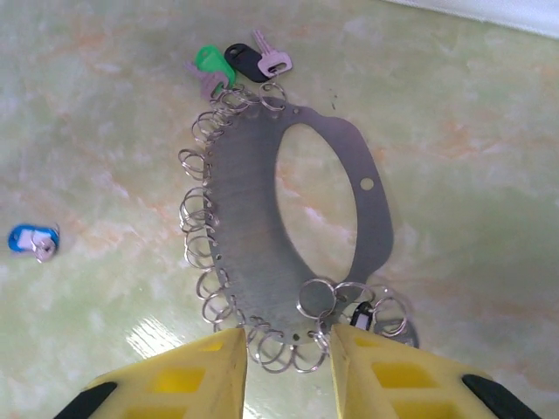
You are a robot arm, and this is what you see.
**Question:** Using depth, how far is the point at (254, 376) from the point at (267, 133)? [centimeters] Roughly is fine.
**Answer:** Around 16 cm

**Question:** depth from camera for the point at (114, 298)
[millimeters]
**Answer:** Around 241 mm

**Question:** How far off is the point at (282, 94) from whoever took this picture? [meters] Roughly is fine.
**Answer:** Around 0.25 m

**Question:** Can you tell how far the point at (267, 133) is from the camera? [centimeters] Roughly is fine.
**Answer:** Around 25 cm

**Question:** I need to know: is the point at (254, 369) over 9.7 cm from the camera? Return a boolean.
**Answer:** True

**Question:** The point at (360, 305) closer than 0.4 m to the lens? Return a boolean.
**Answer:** True

